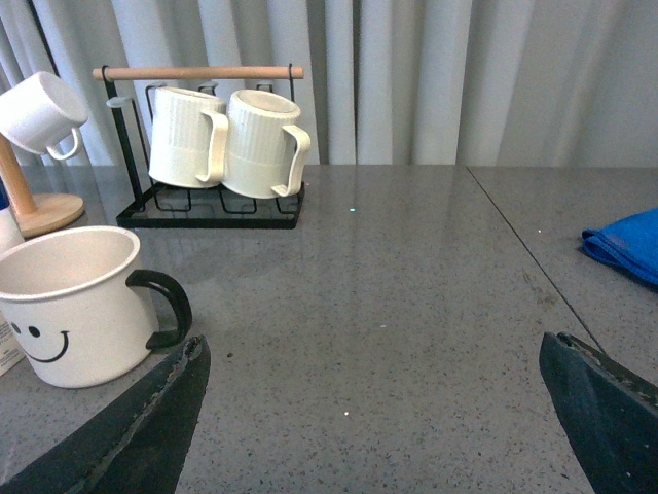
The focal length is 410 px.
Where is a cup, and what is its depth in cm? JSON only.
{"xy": [72, 303], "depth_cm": 24.8}
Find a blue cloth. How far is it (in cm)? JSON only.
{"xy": [627, 246], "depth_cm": 40.5}
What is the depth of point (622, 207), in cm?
54.7
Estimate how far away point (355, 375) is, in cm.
29.8
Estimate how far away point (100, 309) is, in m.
0.261
